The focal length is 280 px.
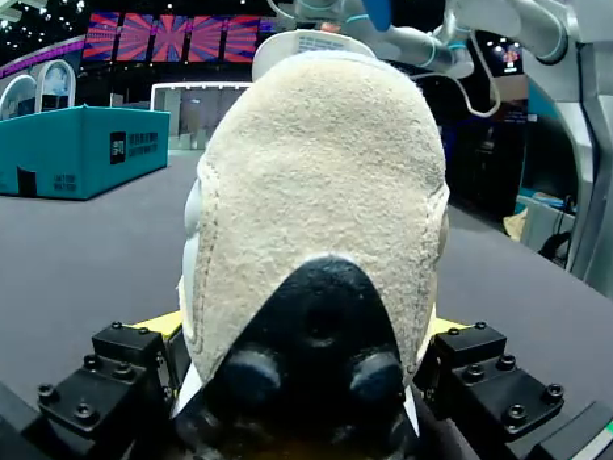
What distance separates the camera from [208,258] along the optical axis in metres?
0.063

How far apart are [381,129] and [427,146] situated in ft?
0.043

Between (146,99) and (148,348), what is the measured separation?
7.364m

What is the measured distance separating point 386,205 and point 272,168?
0.090ft

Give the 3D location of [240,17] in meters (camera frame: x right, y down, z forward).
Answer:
(-1.668, -5.219, 5.280)

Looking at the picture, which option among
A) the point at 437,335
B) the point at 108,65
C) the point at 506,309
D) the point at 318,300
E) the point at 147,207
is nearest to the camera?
the point at 318,300

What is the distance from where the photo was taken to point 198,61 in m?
5.453

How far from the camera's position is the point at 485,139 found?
14.316 feet

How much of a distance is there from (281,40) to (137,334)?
16.9cm

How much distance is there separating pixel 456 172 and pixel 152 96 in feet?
23.579

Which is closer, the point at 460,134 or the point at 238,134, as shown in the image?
the point at 238,134

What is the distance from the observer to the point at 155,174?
54.4 cm

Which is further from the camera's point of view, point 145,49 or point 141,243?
point 145,49

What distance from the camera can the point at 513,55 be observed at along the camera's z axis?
342.0cm

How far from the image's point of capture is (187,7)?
15.393 feet

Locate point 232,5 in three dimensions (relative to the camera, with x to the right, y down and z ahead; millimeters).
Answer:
(-1870, -5505, 5057)

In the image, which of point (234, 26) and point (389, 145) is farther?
point (234, 26)

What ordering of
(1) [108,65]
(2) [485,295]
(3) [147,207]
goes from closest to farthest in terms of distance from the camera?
(2) [485,295] → (3) [147,207] → (1) [108,65]

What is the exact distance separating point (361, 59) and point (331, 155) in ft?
0.099

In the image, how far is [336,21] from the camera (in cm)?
45.6

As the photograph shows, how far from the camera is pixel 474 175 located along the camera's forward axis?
4.623 meters

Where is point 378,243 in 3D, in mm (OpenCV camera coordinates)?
(16, 3, 61)

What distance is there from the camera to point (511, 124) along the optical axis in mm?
3736
